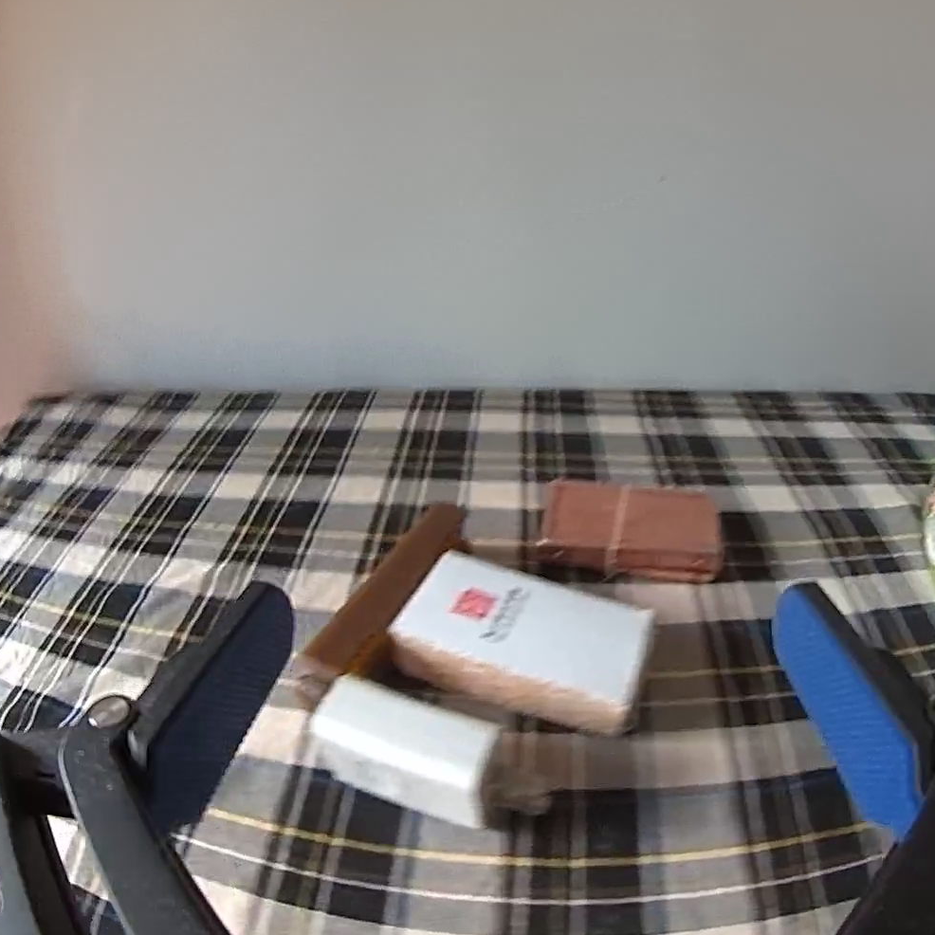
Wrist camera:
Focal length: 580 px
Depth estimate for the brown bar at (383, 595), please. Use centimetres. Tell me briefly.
The brown bar at (383, 595) sits 18.2 centimetres from the camera.
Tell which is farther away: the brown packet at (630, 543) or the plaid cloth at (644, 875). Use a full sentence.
Ranking the brown packet at (630, 543) and the plaid cloth at (644, 875) by depth, the farther comes out as the brown packet.
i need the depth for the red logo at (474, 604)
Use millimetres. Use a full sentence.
The distance from the camera to the red logo at (474, 604) is 178 millimetres.
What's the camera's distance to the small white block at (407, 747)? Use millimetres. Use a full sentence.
In camera coordinates, the small white block at (407, 747) has a depth of 123 millimetres.
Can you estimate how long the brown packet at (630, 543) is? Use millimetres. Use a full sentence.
The longest visible dimension of the brown packet at (630, 543) is 74 millimetres.
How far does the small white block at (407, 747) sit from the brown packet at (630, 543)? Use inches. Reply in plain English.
Straight-line distance, the brown packet at (630, 543) to the small white block at (407, 747): 4.9 inches.
